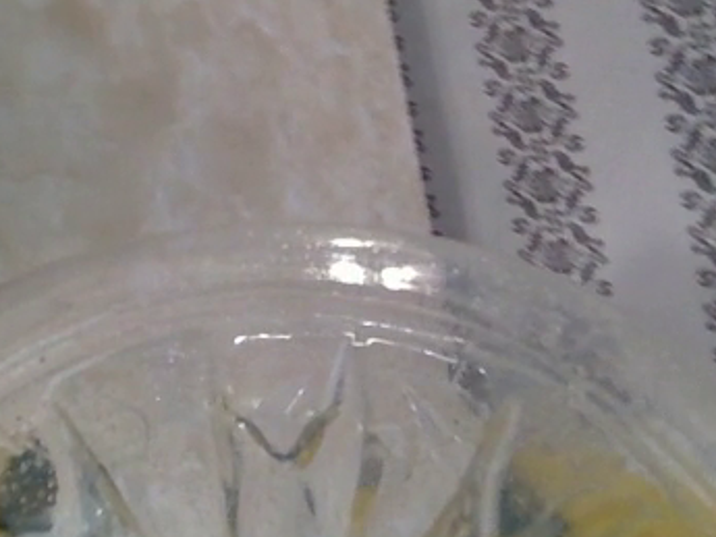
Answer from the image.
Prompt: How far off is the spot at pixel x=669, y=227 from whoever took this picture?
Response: Maybe 65.0 cm.

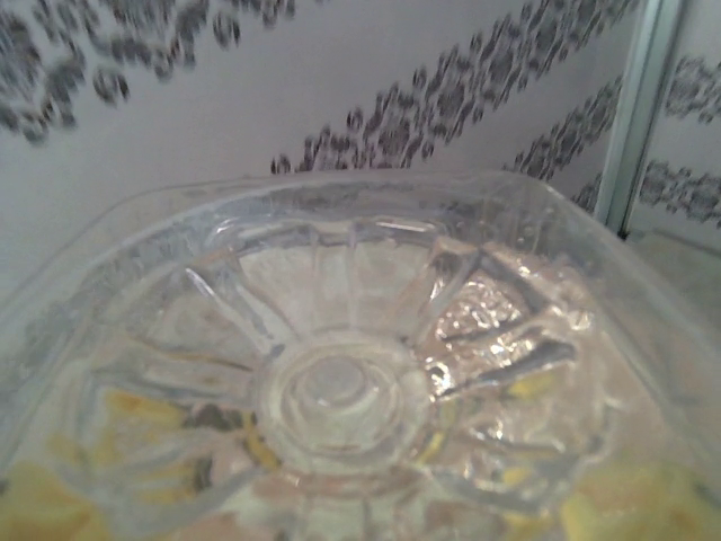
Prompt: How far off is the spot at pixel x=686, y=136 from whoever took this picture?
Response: Maybe 52.3 cm.

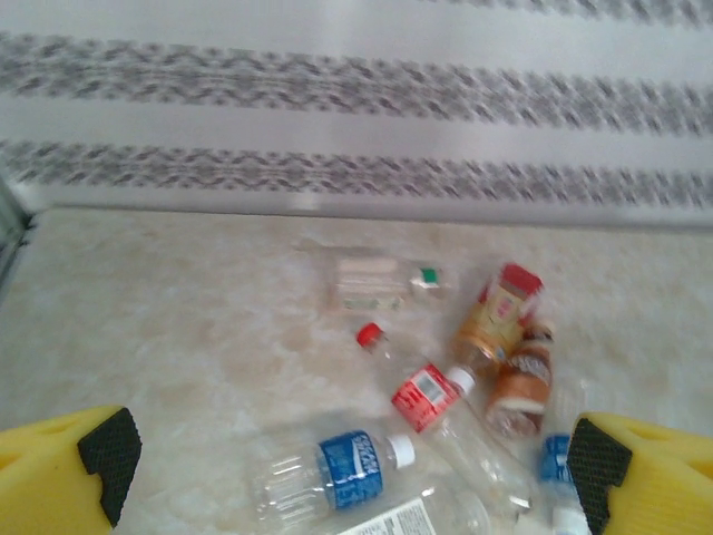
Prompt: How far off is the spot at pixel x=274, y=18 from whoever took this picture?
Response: Maybe 43.4 cm.

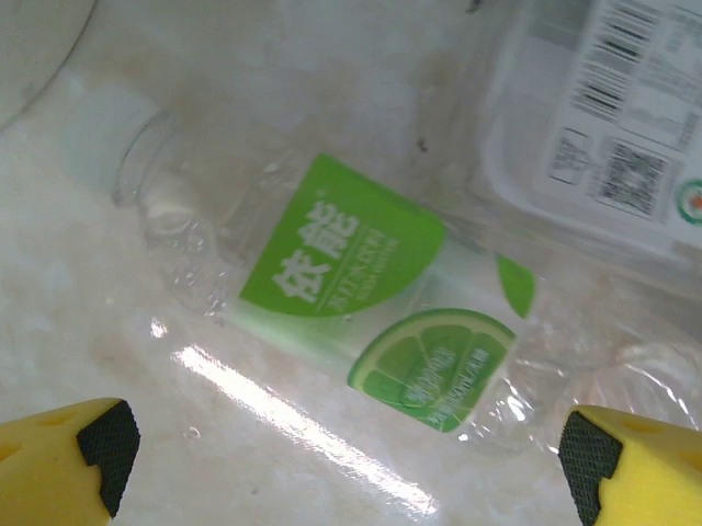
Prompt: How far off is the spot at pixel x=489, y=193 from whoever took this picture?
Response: Maybe 12.2 cm.

